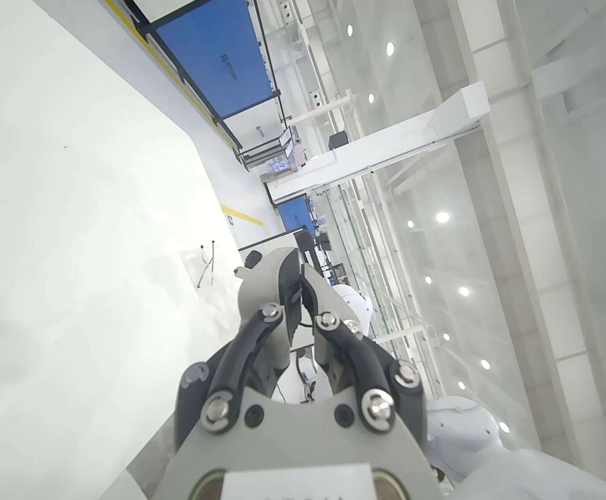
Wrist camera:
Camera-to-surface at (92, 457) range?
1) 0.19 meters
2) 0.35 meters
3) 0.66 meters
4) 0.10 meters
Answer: 1
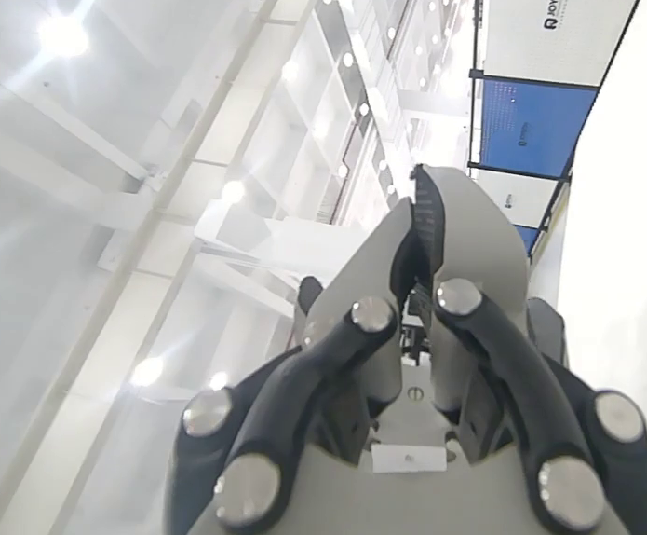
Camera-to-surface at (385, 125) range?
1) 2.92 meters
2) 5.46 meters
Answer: 2
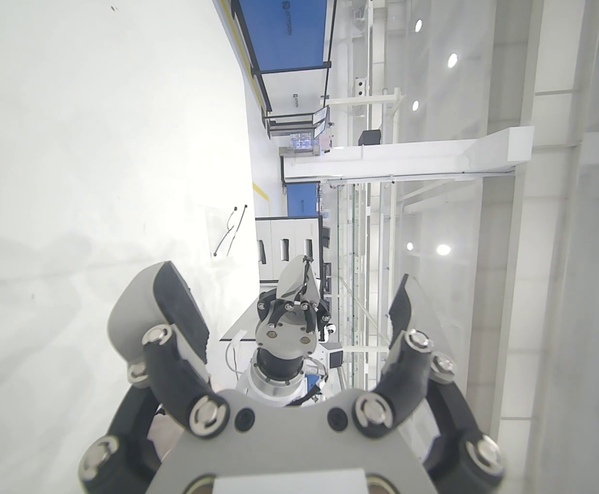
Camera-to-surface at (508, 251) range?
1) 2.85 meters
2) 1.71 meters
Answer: 1
